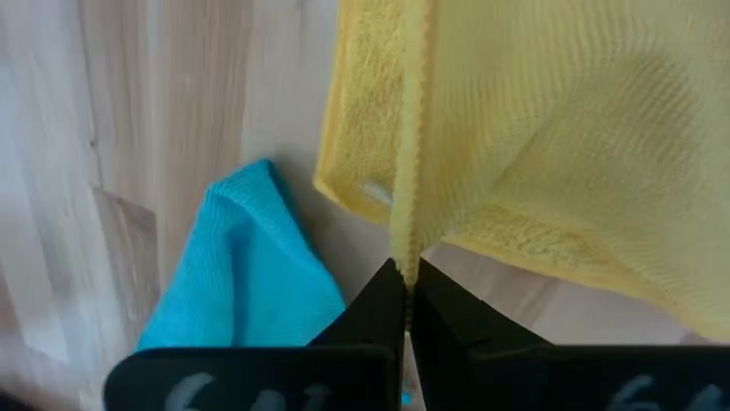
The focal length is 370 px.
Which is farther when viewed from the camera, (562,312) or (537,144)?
(562,312)

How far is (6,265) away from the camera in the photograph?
24.9 cm

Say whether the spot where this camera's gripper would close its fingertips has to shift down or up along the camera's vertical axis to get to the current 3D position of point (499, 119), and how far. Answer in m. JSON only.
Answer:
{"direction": "up", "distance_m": 0.045}

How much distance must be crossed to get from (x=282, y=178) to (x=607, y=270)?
0.12m

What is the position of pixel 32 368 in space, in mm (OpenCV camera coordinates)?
(-286, 135, 311)

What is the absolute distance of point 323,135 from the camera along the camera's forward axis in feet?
0.42

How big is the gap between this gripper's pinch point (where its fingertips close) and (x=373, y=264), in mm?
46

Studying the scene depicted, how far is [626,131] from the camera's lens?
0.10 meters

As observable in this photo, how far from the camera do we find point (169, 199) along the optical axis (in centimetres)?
17.4

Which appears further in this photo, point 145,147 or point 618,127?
point 145,147

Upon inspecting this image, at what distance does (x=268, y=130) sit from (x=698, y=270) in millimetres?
147

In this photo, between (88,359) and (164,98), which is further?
(88,359)

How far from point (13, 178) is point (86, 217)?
0.05 metres

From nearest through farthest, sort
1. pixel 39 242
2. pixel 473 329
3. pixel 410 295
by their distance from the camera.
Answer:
1. pixel 473 329
2. pixel 410 295
3. pixel 39 242

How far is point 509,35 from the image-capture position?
99 mm

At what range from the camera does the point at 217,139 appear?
0.494 ft

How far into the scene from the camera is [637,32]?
0.288ft

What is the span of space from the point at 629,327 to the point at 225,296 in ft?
0.53

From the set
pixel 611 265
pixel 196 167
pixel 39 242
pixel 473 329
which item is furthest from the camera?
pixel 39 242

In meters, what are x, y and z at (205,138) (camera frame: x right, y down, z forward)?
(-0.067, -0.029, 0.152)

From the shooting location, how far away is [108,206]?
190mm

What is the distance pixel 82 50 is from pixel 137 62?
2.8cm

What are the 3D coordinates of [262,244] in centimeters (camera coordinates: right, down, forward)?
(-4.4, 1.5, 15.3)

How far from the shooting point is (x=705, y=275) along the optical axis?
10.6 cm

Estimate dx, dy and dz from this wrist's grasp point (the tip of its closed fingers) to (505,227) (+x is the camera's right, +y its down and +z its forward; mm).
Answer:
(34, -13, 10)

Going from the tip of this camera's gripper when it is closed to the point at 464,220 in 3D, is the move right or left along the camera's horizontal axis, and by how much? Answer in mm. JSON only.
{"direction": "right", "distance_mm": 21}

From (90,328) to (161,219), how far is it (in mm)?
136
